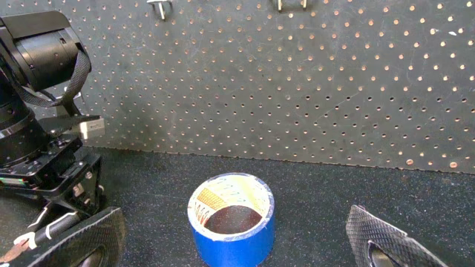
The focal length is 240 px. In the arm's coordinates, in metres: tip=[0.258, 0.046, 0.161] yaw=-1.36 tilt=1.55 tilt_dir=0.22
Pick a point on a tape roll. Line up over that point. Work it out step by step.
Tape roll: pixel (231, 205)
Spot straight below the gripper: below the picture
Offset right in the picture ≈ -0.019 m
Offset up in the picture ≈ 0.149 m
Picture right, in the arm's axes = (cos(yaw), sin(yaw)) = (cos(-1.36), sin(-1.36)) = (0.209, -0.978)
Picture up, in the arm's axes = (-sin(yaw), cos(yaw)) = (0.978, 0.209)
Move = offset right · picture right + offset up · picture up = -0.019 · (0.209, -0.978) + 0.149 · (0.978, 0.209) = (0.142, 0.050) m
New position = tip + move = (0.258, 0.046) + (0.142, 0.050) = (0.400, 0.096) m
Length of the move = √(0.142² + 0.050²) = 0.151 m
Lined up already (within 0.02 m)? 0.151 ≥ 0.02, so no
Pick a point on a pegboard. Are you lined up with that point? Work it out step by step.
Pegboard: pixel (330, 82)
Spot straight below the gripper: below the picture
Offset right in the picture ≈ 0.114 m
Offset up in the picture ≈ 0.237 m
Picture right, in the arm's axes = (cos(yaw), sin(yaw)) = (cos(-1.36), sin(-1.36)) = (0.209, -0.978)
Picture up, in the arm's axes = (-sin(yaw), cos(yaw)) = (0.978, 0.209)
Move = offset right · picture right + offset up · picture up = 0.114 · (0.209, -0.978) + 0.237 · (0.978, 0.209) = (0.256, -0.062) m
New position = tip + move = (0.258, 0.046) + (0.256, -0.062) = (0.514, -0.016) m
Length of the move = √(0.256² + (-0.062)²) = 0.263 m
Lined up (within 0.02 m)? 0.263 ≥ 0.02, so no
